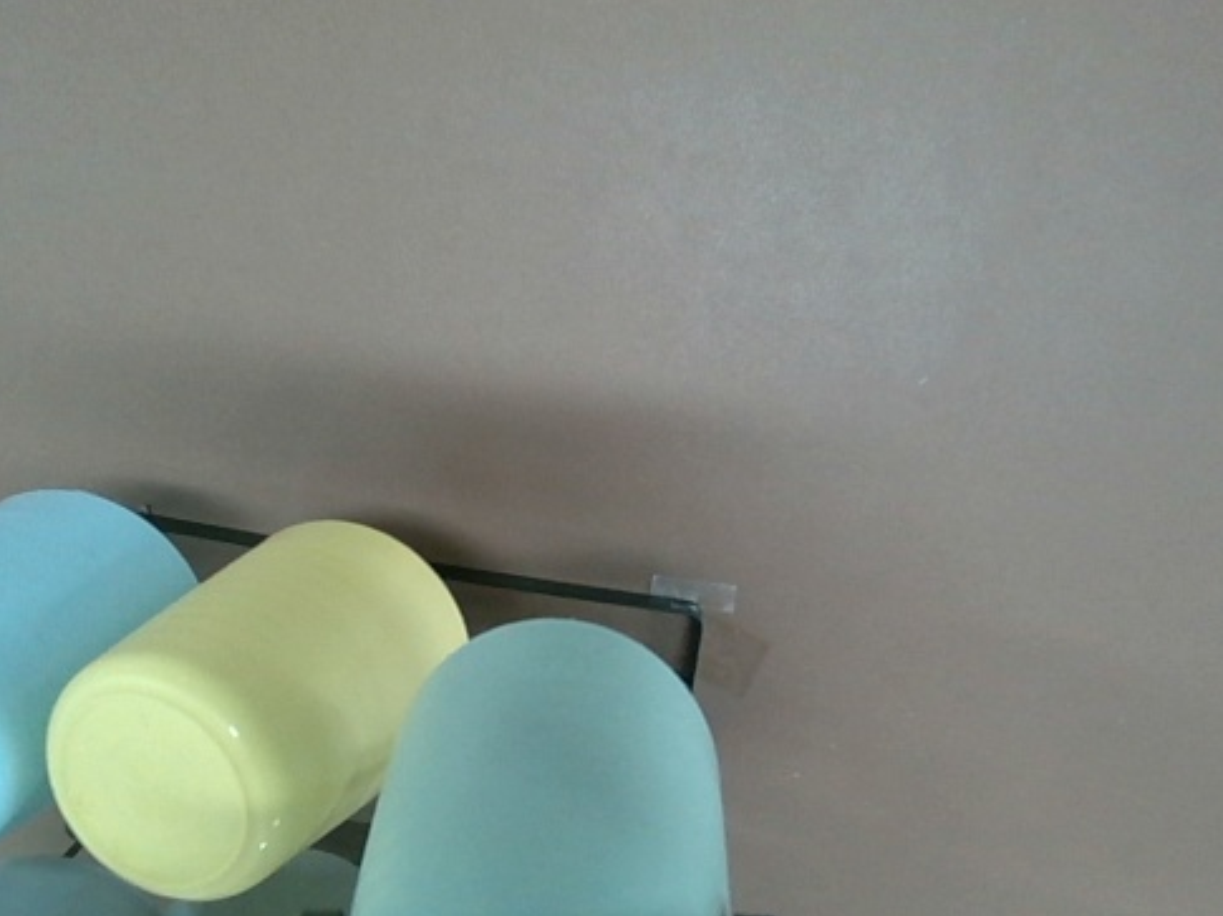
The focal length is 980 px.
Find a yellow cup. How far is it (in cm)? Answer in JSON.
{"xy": [230, 730], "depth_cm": 19.3}
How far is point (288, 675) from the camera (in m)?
0.21
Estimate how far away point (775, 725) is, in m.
0.36
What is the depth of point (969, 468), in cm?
33.1
